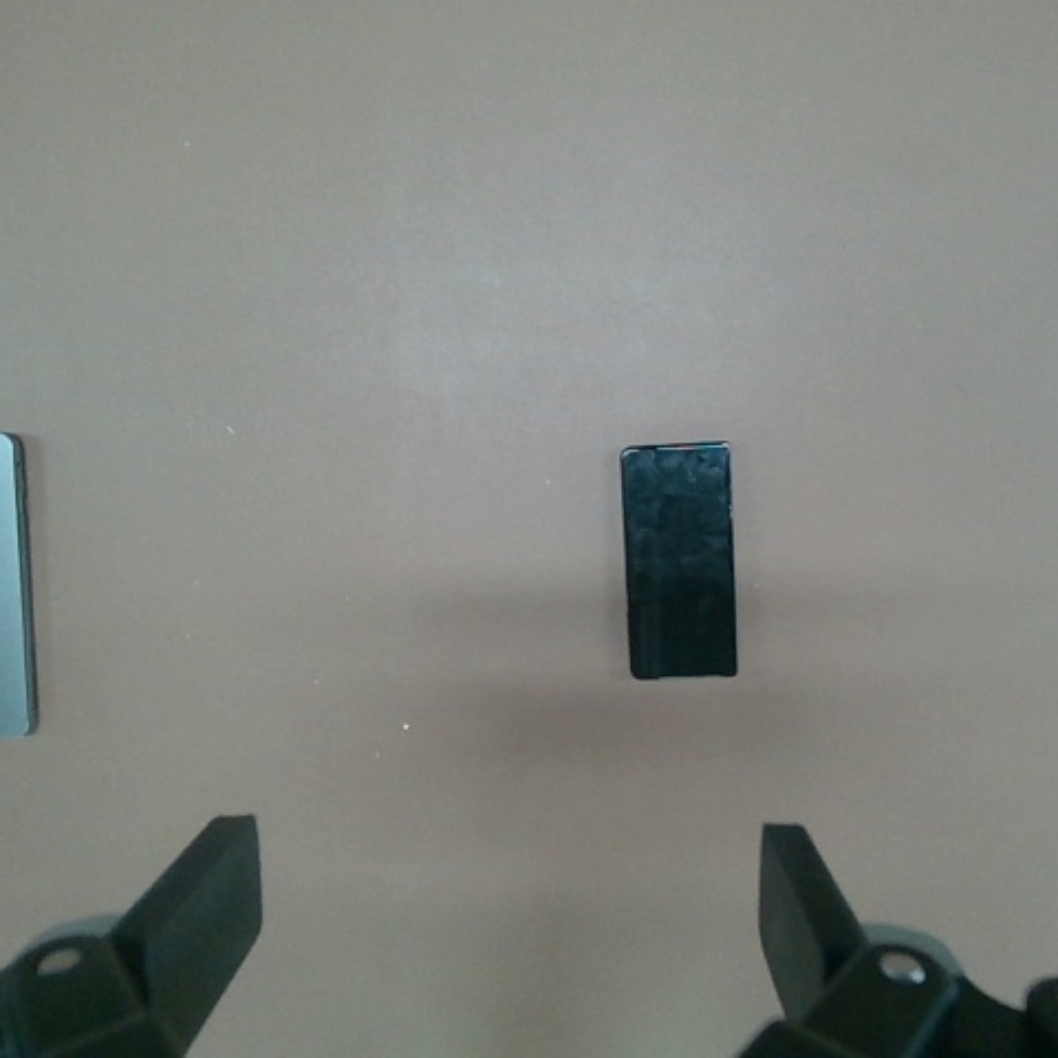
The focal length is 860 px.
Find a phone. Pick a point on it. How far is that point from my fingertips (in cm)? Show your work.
Where the fingertips would meet: pixel (518, 843), depth ≈ 16.4 cm
Phone: pixel (679, 538), depth ≈ 56.1 cm
Ahead = object depth - fingertip depth = 56.1 - 16.4 = 39.7 cm
Right of the fingertips ≈ 8.0 cm
Down from the fingertips ≈ -5.5 cm
Straight-line distance = sqrt(ahead^2 + right^2 + down^2) = sqrt(39.7^2 + 8.0^2 + (-5.5)^2) = 40.9 cm
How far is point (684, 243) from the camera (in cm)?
54.8
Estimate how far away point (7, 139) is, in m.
0.55
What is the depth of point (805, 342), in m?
0.55
